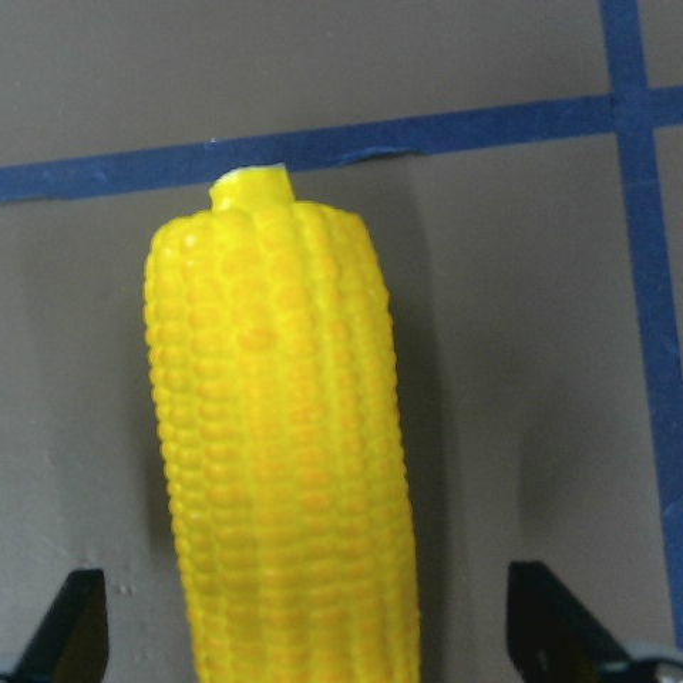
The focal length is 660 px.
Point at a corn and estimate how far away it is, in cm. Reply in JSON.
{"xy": [271, 327], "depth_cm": 11.6}
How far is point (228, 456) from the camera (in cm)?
11.9
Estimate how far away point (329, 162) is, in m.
0.161
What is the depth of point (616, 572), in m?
0.168
